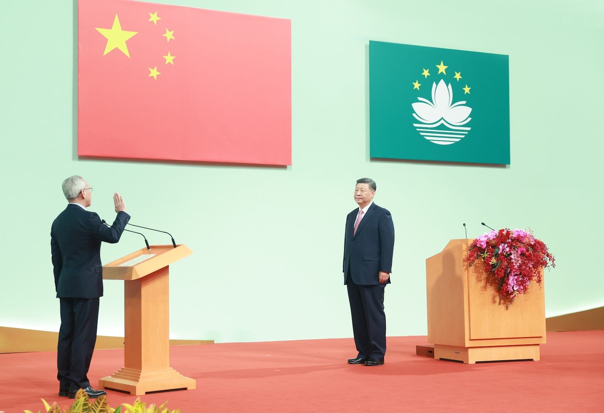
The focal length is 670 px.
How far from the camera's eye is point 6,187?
6109 millimetres

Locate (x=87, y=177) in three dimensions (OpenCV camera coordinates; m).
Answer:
(-2.02, -0.28, 6.36)

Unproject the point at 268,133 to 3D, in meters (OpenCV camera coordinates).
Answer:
(-0.35, -0.76, 6.99)

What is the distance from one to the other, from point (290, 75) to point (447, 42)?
6.77 ft

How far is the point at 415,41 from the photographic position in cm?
773

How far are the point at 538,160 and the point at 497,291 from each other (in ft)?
11.8

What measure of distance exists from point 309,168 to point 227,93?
1172 millimetres

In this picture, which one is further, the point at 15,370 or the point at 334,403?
the point at 15,370

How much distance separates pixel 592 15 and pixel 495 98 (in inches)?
73.9

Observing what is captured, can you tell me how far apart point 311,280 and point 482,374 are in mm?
2899

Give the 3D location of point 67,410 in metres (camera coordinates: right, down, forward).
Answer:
(-0.52, 0.45, 1.48)

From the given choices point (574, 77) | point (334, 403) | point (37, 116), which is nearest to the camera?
point (334, 403)

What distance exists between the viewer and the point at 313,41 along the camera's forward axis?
7.29 m

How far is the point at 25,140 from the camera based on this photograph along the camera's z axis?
6.19m

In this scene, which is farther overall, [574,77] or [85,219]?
[574,77]

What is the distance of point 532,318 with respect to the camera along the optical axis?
5.18 meters

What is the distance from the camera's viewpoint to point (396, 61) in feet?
24.8

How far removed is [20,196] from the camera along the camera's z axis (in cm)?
614

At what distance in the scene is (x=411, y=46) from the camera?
7.64 metres

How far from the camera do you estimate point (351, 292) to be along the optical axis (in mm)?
5266

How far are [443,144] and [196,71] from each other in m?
2.94

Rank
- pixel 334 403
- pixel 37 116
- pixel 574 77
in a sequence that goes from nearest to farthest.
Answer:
pixel 334 403 → pixel 37 116 → pixel 574 77

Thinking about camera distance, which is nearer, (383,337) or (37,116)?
(383,337)
